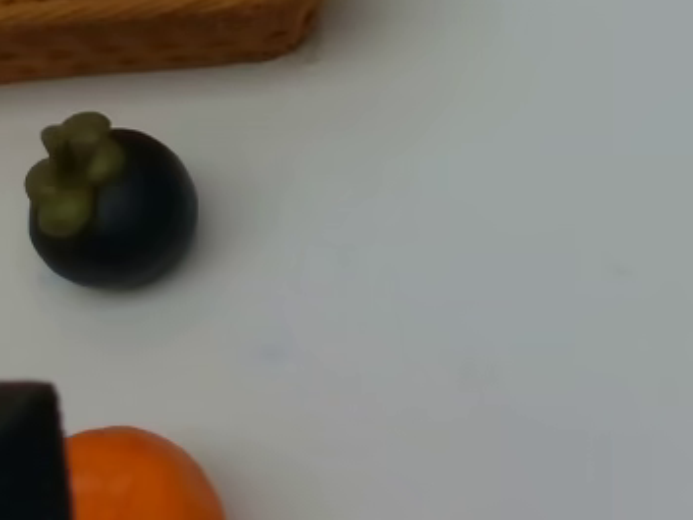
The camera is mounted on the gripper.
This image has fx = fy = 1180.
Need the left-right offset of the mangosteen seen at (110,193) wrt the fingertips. 12.8 cm to the left.
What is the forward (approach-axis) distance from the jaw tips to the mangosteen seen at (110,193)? 30.2 cm.
